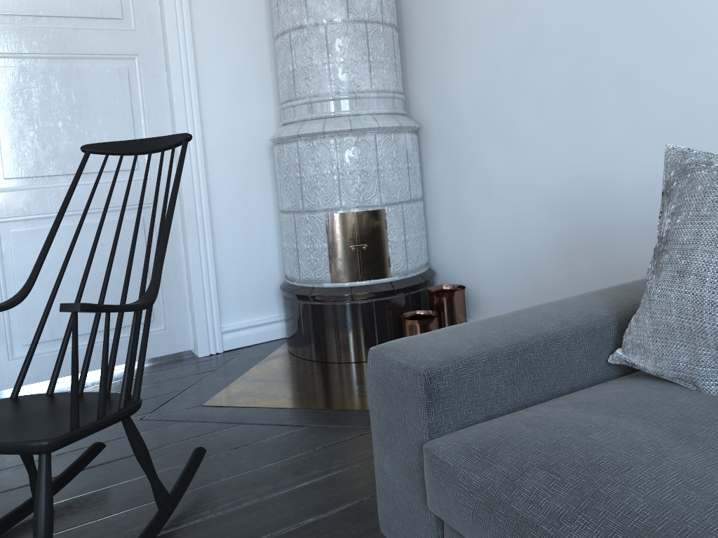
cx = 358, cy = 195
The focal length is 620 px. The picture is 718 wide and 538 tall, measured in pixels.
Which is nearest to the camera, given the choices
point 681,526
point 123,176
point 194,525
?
point 681,526

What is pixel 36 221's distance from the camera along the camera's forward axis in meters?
2.76

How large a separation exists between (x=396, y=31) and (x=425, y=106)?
0.38 meters

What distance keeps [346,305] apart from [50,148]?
1507 millimetres

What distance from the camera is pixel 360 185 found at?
2.71m

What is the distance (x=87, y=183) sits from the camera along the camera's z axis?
2858 mm

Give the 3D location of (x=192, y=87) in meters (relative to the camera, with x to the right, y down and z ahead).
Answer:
(-0.81, -0.53, 3.01)

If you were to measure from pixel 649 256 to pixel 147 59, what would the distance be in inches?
93.0

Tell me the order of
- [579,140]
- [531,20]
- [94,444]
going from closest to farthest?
[94,444] < [579,140] < [531,20]

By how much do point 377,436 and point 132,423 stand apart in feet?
2.06

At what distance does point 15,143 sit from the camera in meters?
2.72

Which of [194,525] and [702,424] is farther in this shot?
[194,525]

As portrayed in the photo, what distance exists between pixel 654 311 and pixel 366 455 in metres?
1.01

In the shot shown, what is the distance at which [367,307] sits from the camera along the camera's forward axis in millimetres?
2707

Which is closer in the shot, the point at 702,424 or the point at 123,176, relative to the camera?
the point at 702,424

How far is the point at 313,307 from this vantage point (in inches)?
109

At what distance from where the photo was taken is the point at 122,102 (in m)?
2.93

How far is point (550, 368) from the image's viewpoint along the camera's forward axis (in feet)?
4.07

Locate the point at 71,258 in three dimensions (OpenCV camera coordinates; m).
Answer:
(-1.31, 0.29, 2.83)

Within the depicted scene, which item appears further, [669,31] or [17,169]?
[17,169]

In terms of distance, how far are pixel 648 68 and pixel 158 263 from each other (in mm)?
1572

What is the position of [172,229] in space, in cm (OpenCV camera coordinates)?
(-92, 17, 304)

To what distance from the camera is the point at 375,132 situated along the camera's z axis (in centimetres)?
273
